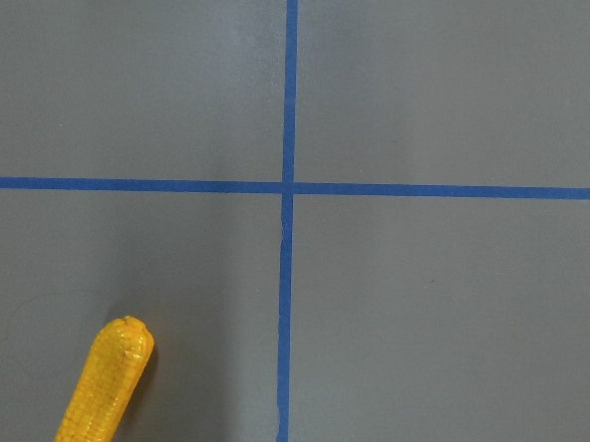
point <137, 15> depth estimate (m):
0.409
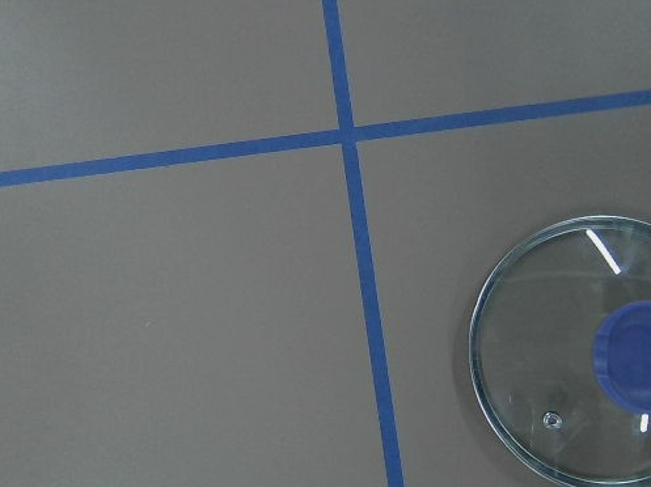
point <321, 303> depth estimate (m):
0.405
